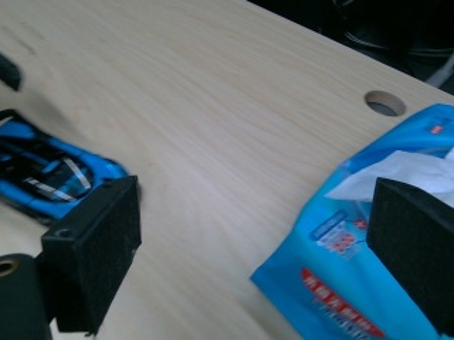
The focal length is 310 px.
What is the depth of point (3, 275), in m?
0.057
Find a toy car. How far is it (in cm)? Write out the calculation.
Location: (30, 169)
Endpoints: (11, 206), (48, 135)
Size in the image = sqrt((48 - 11)^2 + (206 - 135)^2) = 80 px
Real size: about 6.5 cm
Distance = focal length * real size / size in the image = 310 * 6.5 / 80 = 25.2 cm
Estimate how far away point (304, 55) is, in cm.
42.0
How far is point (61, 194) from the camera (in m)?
0.224
